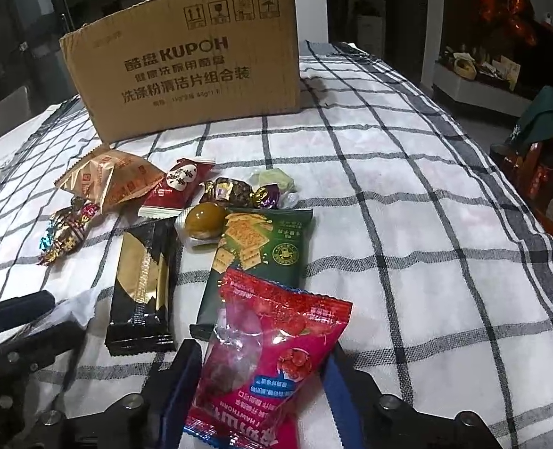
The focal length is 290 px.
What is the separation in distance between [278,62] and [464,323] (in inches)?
10.26

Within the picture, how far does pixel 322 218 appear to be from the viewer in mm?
185

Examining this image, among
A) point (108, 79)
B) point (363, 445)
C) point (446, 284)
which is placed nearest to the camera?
point (363, 445)

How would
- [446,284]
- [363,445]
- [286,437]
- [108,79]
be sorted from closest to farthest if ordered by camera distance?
[363,445] < [286,437] < [446,284] < [108,79]

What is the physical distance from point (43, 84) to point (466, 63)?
9.265 ft

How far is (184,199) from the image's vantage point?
198 mm

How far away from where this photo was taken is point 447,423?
5.7 centimetres

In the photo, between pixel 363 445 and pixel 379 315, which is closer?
pixel 363 445

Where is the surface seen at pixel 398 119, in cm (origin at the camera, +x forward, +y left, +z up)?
(28.3, -13.2, 11.7)

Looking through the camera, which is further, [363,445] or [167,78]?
[167,78]

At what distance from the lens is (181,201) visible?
19.5 cm

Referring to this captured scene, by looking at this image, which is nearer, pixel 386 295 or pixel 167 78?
pixel 386 295

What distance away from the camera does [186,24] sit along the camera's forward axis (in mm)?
212

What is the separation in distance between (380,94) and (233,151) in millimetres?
220

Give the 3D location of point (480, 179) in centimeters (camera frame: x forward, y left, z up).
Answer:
(21.1, -18.1, 4.7)

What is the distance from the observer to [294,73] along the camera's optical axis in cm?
26.1

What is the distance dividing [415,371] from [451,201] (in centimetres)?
13.3

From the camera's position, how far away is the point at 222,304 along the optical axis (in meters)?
0.116

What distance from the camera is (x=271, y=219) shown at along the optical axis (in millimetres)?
170

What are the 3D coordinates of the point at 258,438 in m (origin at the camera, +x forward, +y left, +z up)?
(0.088, 0.006, -0.081)

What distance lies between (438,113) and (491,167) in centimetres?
10.7

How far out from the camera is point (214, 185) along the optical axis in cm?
19.2

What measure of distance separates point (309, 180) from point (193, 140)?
13.4 cm
